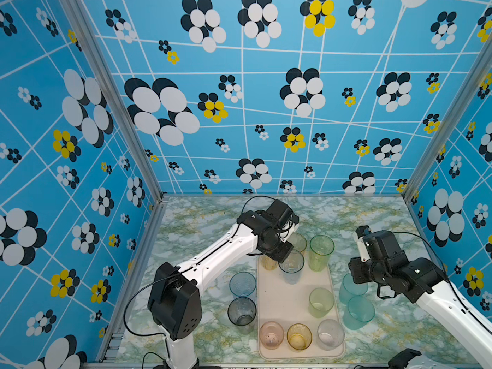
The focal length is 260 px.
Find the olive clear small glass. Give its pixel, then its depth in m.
(299, 337), 0.826 m
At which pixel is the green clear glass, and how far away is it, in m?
(327, 245), 0.907 m
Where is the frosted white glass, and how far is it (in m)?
(330, 335), 0.824 m
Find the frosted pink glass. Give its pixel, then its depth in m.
(271, 333), 0.831 m
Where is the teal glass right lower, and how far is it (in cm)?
(357, 314), 86.6 cm
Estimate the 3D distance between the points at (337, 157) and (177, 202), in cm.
74.5
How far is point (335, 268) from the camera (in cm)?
98.9
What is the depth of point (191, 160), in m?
1.13
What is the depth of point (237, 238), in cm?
55.9
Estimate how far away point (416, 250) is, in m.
1.04
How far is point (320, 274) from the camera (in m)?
0.96
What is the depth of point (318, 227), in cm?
111.1
